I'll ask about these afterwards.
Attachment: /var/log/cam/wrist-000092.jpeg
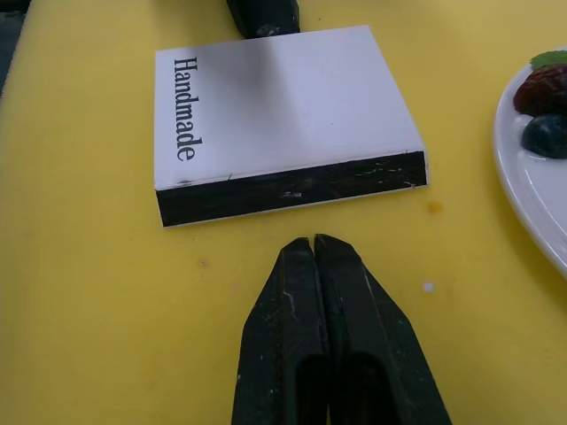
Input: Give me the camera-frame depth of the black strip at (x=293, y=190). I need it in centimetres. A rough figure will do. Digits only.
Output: 11
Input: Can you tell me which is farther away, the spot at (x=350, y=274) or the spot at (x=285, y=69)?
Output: spot at (x=285, y=69)
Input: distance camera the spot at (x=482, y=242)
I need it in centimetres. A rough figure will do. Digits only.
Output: 10
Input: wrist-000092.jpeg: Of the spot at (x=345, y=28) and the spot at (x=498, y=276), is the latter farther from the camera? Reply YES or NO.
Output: NO
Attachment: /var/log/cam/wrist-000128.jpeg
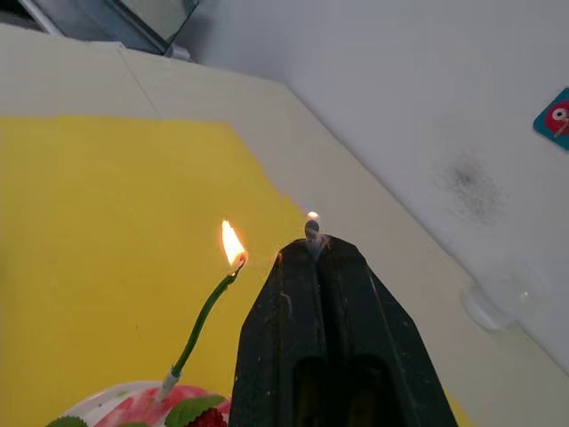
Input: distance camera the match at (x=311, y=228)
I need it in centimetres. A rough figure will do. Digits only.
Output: 10
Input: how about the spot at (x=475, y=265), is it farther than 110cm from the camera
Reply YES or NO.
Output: NO
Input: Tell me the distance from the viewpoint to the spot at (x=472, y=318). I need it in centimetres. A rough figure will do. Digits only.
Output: 51
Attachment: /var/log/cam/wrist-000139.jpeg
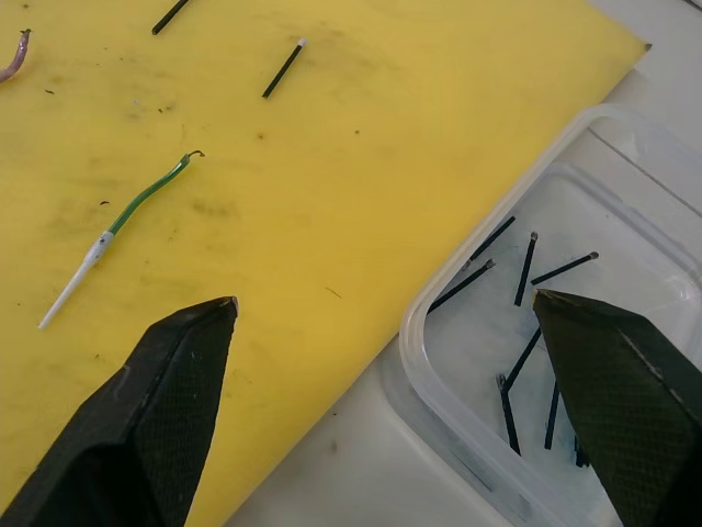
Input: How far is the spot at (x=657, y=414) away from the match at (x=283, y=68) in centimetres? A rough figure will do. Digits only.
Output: 23
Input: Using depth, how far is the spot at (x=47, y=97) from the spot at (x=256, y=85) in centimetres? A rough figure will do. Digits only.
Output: 10
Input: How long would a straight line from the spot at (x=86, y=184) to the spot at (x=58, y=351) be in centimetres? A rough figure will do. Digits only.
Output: 7
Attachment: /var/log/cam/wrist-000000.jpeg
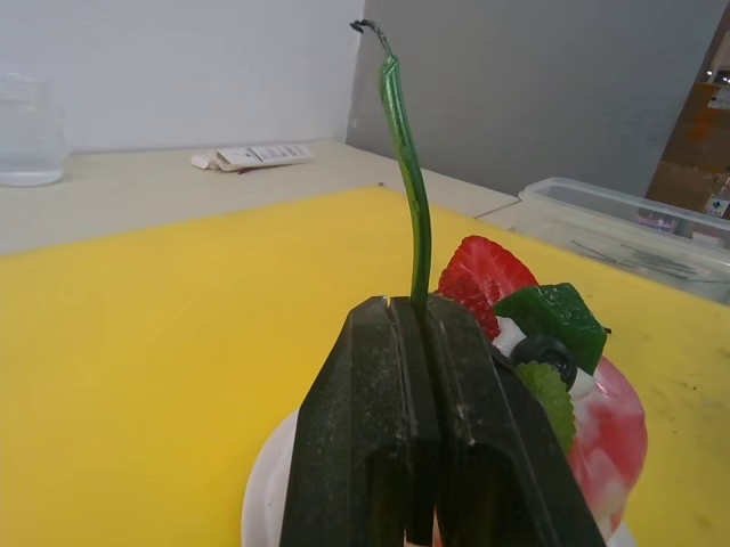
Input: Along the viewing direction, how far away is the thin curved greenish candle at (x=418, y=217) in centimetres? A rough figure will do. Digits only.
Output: 9
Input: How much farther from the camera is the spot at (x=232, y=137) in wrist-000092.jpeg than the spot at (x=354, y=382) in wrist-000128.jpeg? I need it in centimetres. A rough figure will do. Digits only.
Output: 5
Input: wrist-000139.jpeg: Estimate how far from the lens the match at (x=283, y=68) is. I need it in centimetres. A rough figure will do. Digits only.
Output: 23
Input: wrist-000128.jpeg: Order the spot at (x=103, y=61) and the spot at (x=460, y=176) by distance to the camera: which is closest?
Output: spot at (x=103, y=61)
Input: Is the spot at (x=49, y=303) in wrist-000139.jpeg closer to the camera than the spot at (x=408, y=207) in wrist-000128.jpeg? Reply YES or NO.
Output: YES
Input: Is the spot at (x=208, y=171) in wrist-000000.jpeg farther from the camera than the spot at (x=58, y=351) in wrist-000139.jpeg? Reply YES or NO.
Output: YES
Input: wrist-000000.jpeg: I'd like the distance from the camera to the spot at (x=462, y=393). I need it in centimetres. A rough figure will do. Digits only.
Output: 6
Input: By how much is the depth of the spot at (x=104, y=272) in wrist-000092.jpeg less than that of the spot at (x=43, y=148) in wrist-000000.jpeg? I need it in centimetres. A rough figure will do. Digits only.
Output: 31
